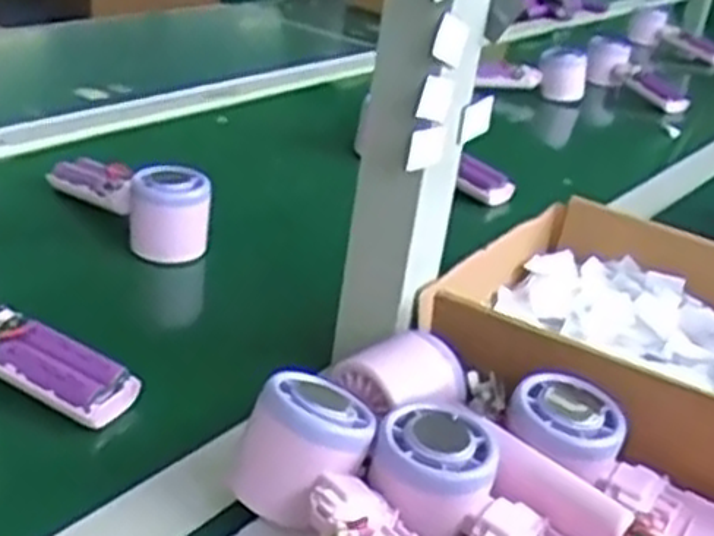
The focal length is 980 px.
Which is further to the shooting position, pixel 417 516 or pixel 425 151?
pixel 425 151

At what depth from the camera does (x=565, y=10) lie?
61.65 inches

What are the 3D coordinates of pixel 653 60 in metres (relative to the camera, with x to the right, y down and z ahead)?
(0.462, -0.323, 1.542)

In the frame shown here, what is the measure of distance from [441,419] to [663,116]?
87.5cm

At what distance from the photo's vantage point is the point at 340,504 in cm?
41.5

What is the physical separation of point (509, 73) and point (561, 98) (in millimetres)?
67

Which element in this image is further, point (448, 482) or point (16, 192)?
point (16, 192)

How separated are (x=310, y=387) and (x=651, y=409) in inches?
6.68

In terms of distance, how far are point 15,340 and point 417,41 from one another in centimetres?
26.6

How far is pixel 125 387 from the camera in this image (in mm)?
519

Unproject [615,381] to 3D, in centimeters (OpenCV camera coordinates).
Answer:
(13.0, 5.7, 49.7)

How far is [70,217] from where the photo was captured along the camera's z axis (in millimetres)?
761

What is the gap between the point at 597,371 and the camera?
1.643 ft

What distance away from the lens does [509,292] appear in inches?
25.23

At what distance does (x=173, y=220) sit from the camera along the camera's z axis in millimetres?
672

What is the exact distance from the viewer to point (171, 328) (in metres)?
0.728

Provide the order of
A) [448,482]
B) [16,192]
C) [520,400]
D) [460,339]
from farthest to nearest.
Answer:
1. [16,192]
2. [460,339]
3. [520,400]
4. [448,482]

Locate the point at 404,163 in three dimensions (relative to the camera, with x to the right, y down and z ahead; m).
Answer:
(0.024, -0.053, 0.492)

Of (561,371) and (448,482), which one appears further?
(561,371)

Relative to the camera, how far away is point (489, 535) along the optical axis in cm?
43.0

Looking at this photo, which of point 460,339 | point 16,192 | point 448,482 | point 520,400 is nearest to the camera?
point 448,482

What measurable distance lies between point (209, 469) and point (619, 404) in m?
0.206

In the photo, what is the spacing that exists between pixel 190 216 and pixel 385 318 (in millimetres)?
200
